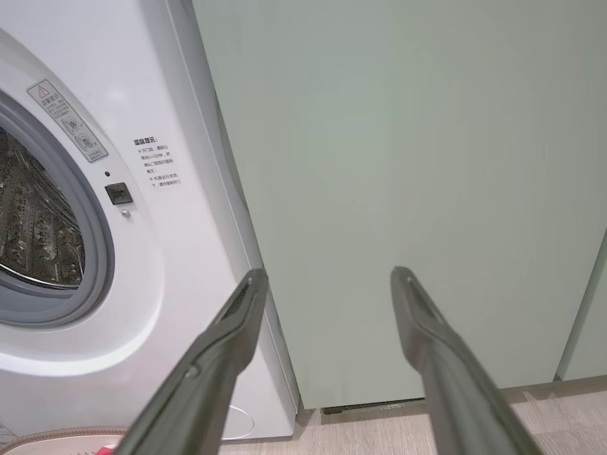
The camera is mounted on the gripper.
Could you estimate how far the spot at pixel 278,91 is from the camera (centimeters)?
29.7 cm.

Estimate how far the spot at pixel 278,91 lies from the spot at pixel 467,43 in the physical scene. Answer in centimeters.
17.3 cm.

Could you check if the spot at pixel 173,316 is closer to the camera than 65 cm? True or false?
True.

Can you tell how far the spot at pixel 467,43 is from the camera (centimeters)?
27.1 cm.

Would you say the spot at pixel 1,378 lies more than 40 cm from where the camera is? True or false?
True.

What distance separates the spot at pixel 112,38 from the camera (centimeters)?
27.4 cm.

